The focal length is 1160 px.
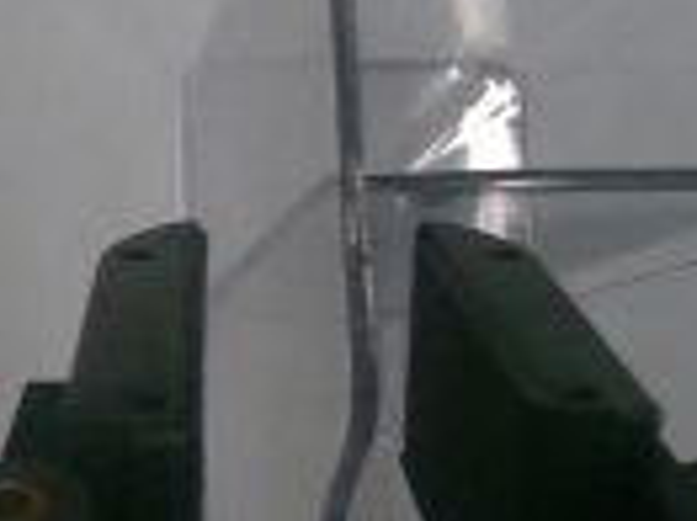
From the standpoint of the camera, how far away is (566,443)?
2.95 inches

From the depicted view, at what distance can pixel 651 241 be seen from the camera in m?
0.21

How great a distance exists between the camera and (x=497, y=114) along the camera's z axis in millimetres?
205

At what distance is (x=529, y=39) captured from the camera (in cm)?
20.9

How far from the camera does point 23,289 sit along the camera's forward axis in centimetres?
17.9

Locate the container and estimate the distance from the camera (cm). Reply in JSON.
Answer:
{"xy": [657, 7], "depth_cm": 21.6}
